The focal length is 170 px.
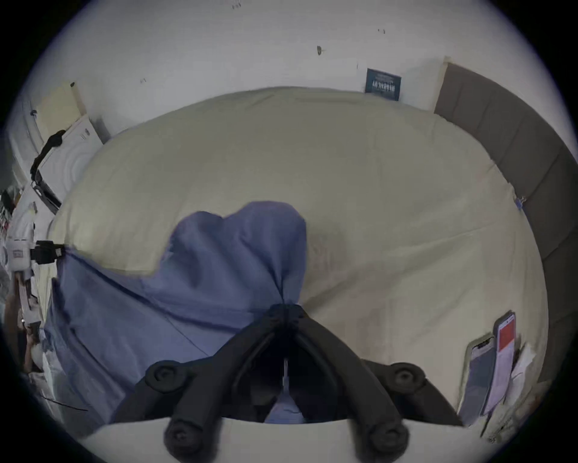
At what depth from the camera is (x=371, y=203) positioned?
19.6 centimetres

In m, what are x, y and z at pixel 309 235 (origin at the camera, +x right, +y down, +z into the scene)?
(0.021, 0.004, 0.180)

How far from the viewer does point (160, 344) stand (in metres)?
0.124

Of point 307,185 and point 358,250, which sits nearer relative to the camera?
point 358,250

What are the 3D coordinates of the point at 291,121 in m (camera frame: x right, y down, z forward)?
(0.005, -0.247, 0.330)

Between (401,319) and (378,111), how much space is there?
524mm

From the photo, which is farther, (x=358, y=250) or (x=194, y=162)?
(x=194, y=162)

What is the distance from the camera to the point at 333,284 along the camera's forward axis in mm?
153

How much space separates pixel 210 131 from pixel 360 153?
1.116 ft

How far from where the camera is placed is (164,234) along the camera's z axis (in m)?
0.190

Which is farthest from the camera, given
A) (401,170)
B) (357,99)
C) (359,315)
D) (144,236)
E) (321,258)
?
(357,99)

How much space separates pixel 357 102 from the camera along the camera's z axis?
420 mm

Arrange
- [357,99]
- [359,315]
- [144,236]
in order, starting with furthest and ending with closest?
[357,99] > [144,236] > [359,315]

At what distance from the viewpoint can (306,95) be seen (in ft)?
1.523

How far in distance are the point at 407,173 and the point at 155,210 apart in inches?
15.95

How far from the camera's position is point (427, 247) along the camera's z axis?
16.1 cm

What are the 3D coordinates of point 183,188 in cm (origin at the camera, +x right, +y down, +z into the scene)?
(-16.8, -6.9, 23.3)

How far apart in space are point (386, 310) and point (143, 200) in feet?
1.271

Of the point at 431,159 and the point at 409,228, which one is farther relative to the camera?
the point at 431,159

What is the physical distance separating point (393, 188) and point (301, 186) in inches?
5.11

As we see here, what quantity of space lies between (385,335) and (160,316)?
23.5 centimetres

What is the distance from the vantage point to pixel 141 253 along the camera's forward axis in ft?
0.582

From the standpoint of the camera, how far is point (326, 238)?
0.177 metres
